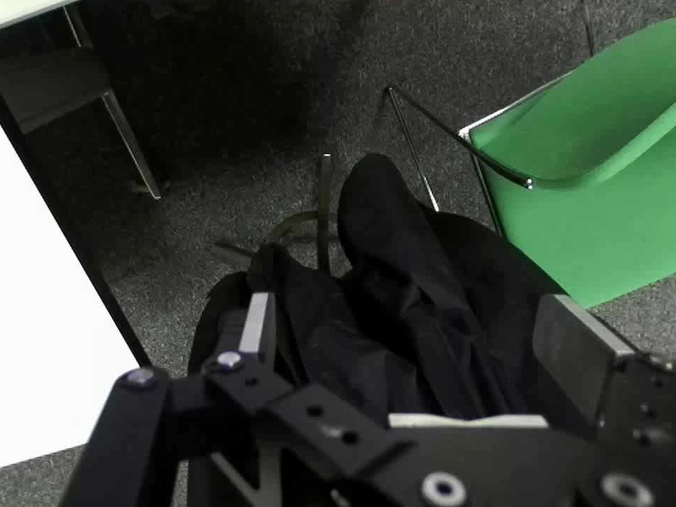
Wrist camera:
Tell me which of point 172,222 and point 590,292 sits nearer to the lens. Answer in JSON.
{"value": "point 590,292"}
Tell me which of point 200,150 and point 512,305 sits nearer to the lens. Answer in JSON.
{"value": "point 512,305"}
Tell me which of point 391,304 and point 102,263 sits nearer to the lens. Answer in JSON.
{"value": "point 391,304"}
For this image, is point 419,254 less than 11 in away from the camera? Answer in JSON.
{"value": false}
